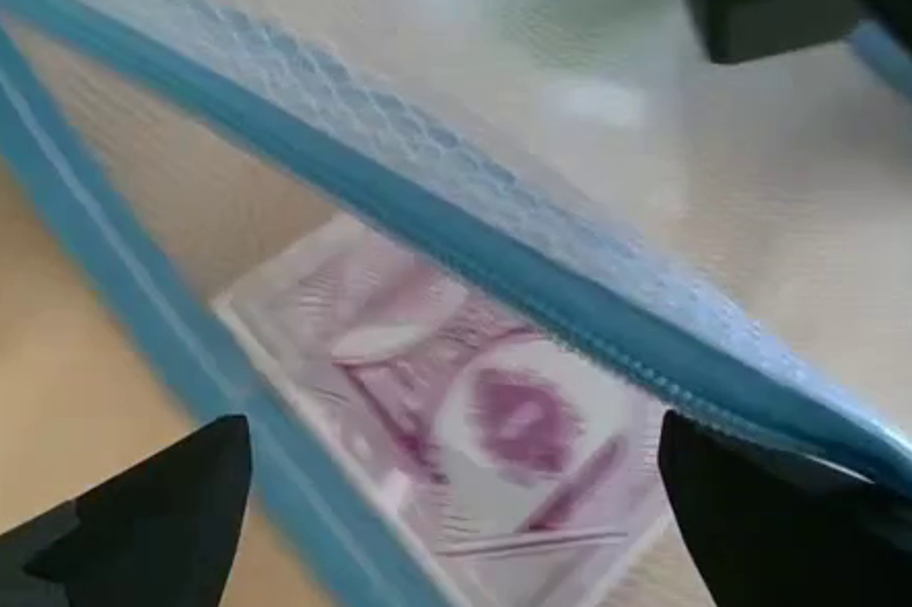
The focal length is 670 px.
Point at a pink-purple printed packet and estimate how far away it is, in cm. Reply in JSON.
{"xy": [470, 441], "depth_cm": 14.8}
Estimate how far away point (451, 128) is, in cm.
17.5
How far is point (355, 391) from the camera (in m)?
0.148
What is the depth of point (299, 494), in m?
0.139
